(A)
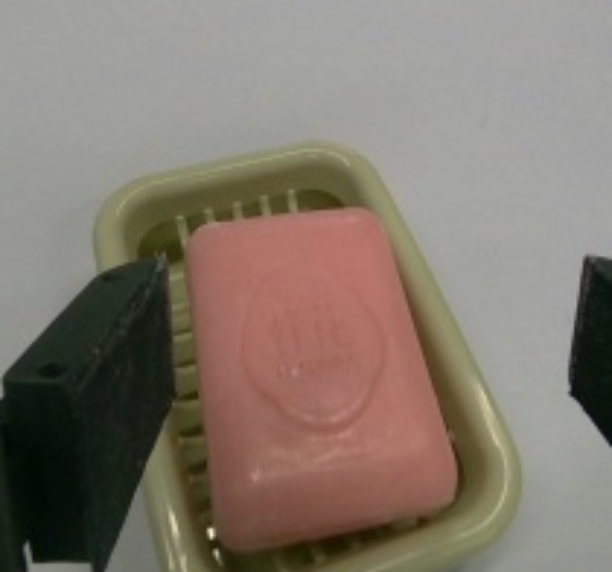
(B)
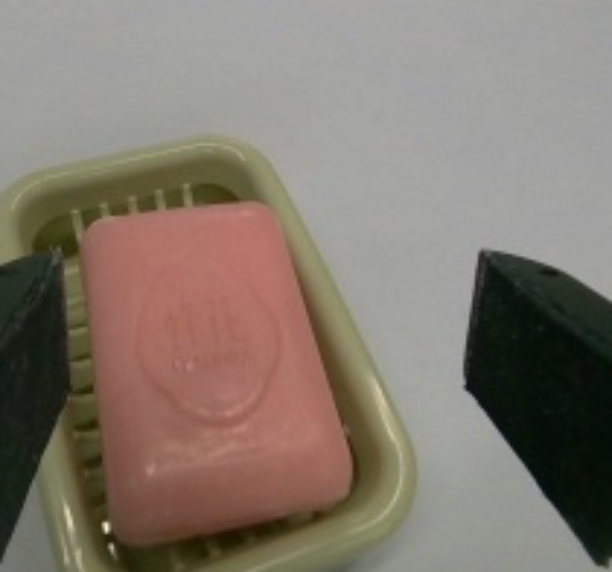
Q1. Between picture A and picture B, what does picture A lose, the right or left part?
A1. right

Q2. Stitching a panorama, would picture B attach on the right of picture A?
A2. yes

